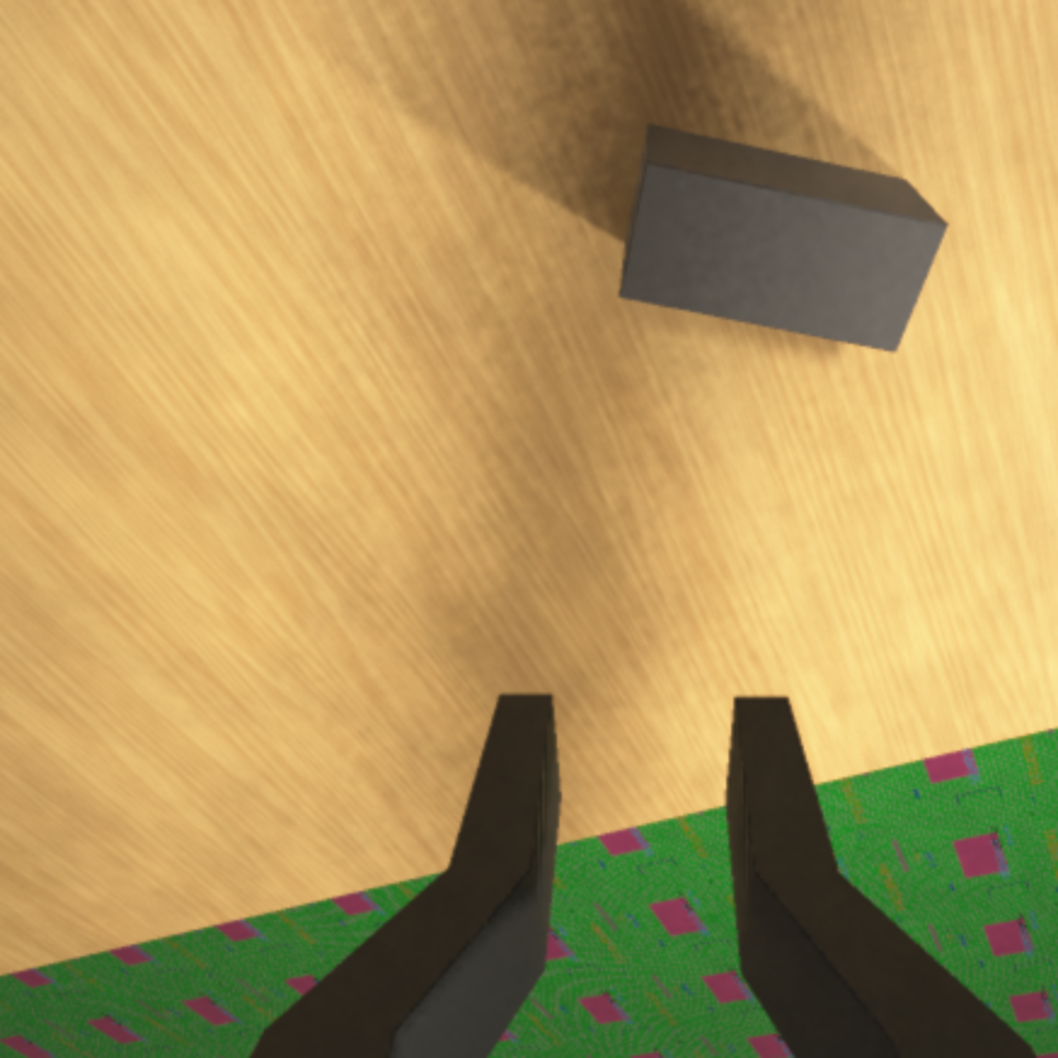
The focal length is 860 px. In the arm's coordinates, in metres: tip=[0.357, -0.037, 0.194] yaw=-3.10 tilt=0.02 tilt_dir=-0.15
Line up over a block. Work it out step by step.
Block: at (778, 240)
Spot straight below the gripper: (653, 288)
Offset right in the image ≈ 0.030 m
Offset up in the image ≈ 0.028 m
Image right, in the arm's axes = (cos(yaw), sin(yaw)) = (cos(-3.10), sin(-3.10)) = (-0.999, -0.042)
Image up, in the arm's axes = (-sin(yaw), cos(yaw)) = (0.042, -0.999)
Move = offset right * image right + offset up * image up = 0.030 * (-0.999, -0.042) + 0.028 * (0.042, -0.999) = (-0.029, -0.029) m
Target = tip + move = (0.357, -0.037) + (-0.029, -0.029) = (0.328, -0.066) m
Distance to move = sqrt((-0.029)^2 + (-0.029)^2) = 0.041 m
Lined up to begin with (within 0.02 m)? 0.041 >= 0.02, so no
